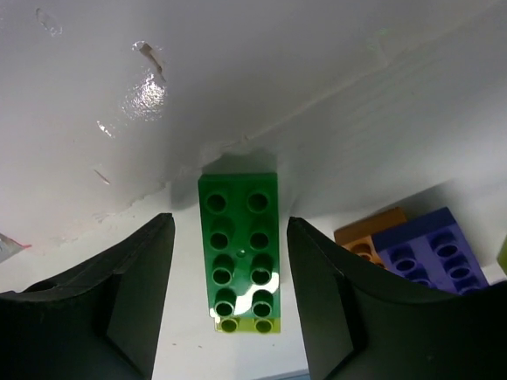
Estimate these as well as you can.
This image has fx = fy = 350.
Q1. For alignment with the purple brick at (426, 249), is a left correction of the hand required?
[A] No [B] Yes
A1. [A]

